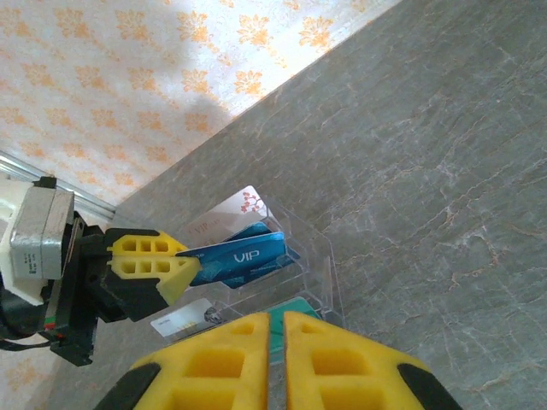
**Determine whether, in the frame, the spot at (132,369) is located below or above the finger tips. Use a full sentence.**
The spot at (132,369) appears below the finger tips in the frame.

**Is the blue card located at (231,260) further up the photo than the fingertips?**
Yes.

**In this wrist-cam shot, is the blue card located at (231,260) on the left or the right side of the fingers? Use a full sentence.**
To grasp the blue card located at (231,260), the jaws have to slide left.

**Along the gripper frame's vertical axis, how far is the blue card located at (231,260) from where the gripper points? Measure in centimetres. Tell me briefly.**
It's 9.1 centimetres down in the gripper's frame.

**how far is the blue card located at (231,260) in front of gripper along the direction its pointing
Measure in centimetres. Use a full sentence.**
Along the gripper's pointing direction, the blue card located at (231,260) lies ahead of the fingertips by 15.8 centimetres.

